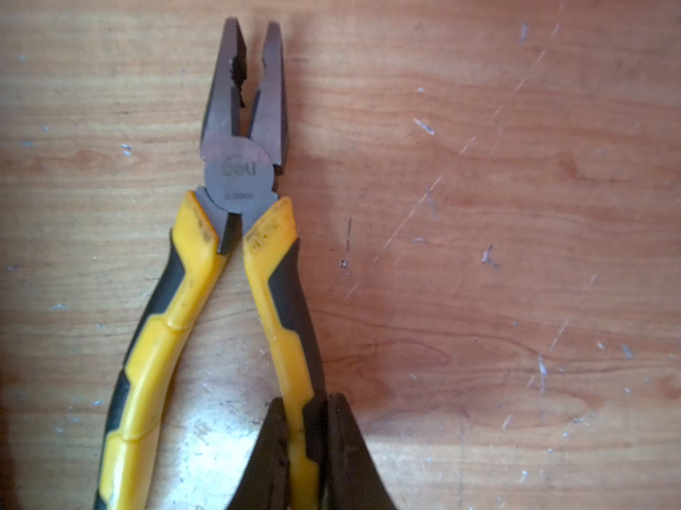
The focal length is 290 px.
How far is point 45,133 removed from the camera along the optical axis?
0.093 metres

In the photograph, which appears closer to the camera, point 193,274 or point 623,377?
point 193,274

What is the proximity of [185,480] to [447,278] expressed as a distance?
0.119 m

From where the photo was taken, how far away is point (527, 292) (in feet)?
0.369

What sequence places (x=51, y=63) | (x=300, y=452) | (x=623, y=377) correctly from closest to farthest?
(x=300, y=452) → (x=51, y=63) → (x=623, y=377)

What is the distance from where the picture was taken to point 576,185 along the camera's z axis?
113 millimetres

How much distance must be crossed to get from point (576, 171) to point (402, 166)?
63 millimetres

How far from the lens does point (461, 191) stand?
109mm

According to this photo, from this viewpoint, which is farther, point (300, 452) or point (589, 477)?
point (589, 477)

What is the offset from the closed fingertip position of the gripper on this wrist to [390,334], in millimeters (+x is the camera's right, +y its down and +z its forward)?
(28, -22, 12)

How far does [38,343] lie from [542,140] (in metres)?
0.198

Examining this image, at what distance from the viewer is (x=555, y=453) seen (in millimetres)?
116

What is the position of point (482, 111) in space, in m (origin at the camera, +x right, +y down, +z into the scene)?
(0.050, -0.048, 0.109)

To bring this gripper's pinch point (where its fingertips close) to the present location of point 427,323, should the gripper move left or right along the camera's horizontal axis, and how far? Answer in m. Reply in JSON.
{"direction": "right", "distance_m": 0.041}

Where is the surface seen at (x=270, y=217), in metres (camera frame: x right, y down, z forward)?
(-0.022, -0.011, 0.086)

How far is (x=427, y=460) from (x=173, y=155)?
14.0cm

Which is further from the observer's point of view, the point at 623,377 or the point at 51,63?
the point at 623,377

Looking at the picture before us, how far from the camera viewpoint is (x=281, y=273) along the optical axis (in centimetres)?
8.6

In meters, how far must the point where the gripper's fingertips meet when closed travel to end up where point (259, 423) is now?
0.023

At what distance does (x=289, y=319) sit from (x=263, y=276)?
1.5cm

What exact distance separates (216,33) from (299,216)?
6.9cm

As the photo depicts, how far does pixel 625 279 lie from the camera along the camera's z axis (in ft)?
0.380

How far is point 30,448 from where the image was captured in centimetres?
9.6

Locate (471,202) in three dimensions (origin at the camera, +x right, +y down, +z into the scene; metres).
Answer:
(0.047, -0.018, 0.109)

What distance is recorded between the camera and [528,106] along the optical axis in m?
0.110

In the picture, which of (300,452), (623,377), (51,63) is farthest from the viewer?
(623,377)

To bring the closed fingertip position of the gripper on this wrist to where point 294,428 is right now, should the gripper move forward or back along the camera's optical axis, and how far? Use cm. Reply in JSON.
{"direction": "back", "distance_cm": 1.9}
